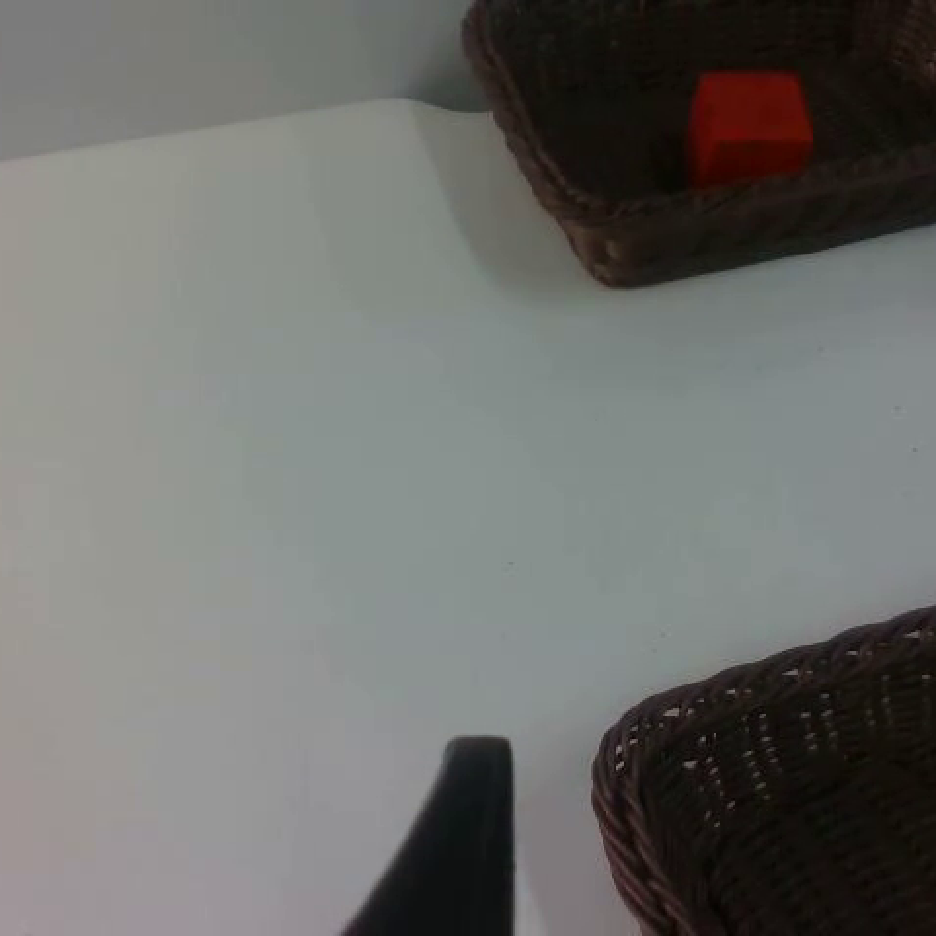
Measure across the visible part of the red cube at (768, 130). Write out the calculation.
Real span ≈ 5.9 cm
Opposite edges: (689, 130), (812, 130)
Span in the image = 812 - 689 = 123 px
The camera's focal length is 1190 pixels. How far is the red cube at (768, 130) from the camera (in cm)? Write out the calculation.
Depth = focal length × real span / span in the image = 1190 × 5.9 / 123 = 57.1 cm
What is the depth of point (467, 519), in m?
0.523
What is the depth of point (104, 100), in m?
0.653
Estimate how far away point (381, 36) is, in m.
0.669
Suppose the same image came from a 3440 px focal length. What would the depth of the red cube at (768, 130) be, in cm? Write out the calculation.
Depth = focal length × real span / span in the image = 3440 × 5.9 / 123 = 165.0 cm
